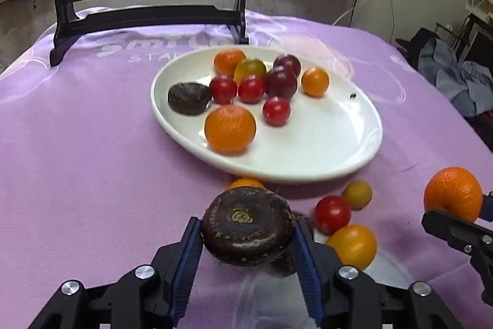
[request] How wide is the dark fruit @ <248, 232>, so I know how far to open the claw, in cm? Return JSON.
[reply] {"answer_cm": 4.1}
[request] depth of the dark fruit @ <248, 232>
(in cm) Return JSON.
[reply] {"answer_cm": 10.5}
